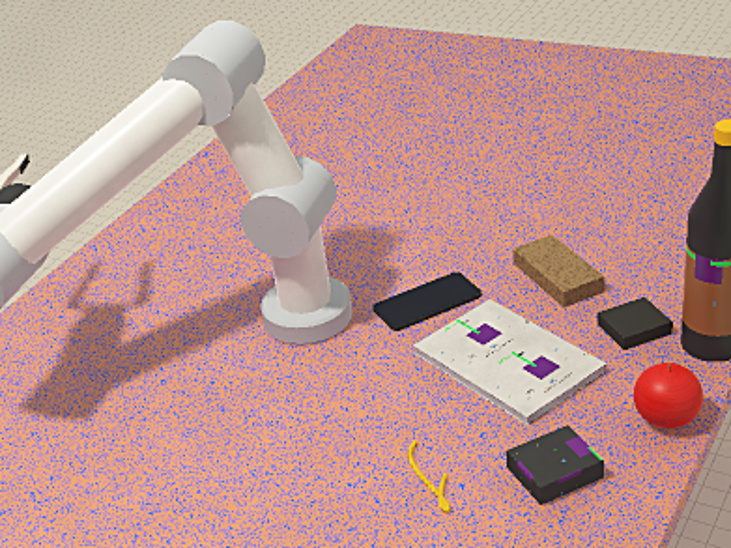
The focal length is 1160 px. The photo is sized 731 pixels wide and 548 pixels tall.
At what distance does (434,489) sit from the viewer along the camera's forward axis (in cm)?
129.5

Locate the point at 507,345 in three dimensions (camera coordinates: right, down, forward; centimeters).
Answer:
(18.0, 9.1, 148.3)

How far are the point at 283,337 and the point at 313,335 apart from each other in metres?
0.04

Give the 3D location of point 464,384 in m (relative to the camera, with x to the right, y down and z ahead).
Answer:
(0.123, 0.138, 1.447)

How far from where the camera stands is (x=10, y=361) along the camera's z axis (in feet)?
5.22

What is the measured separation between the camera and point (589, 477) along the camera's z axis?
1280mm

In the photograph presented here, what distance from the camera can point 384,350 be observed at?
4.996 ft

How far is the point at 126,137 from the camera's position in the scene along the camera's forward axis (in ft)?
4.47

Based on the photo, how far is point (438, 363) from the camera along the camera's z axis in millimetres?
1476

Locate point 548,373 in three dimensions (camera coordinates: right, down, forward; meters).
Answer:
(0.223, 0.122, 1.428)

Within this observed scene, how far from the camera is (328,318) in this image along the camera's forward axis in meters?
1.54

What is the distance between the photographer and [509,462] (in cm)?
130.7

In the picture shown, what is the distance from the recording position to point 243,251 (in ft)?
5.79
